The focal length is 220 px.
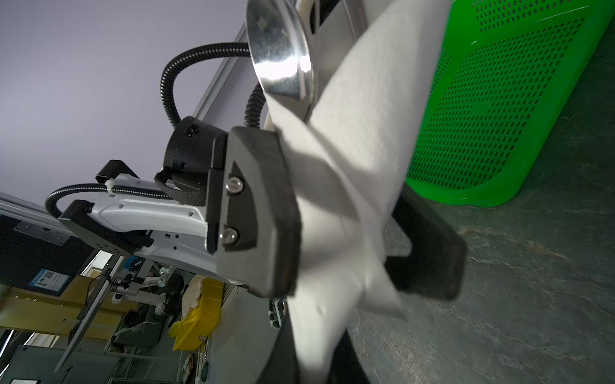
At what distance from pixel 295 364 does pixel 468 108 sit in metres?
0.455

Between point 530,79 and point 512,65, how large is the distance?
0.152 feet

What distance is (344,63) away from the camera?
6.1cm

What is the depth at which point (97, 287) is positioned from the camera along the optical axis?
2.306 ft

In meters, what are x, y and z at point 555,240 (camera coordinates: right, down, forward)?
(0.264, 0.056, 0.232)

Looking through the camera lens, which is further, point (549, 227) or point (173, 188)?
point (549, 227)

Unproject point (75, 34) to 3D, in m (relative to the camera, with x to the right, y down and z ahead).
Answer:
(-0.552, -0.329, 0.503)

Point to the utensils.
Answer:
(279, 56)

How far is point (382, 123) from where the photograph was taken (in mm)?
59

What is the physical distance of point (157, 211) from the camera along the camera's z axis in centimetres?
28.7

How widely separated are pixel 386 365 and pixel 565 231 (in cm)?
26.6

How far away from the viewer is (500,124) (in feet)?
1.061

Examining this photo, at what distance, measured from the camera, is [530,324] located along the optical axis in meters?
0.220

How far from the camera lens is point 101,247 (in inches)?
12.33

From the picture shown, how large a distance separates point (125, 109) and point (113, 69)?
8.9 centimetres

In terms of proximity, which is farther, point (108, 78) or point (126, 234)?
point (108, 78)

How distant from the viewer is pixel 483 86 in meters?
0.373

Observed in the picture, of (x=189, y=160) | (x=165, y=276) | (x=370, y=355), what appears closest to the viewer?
(x=189, y=160)
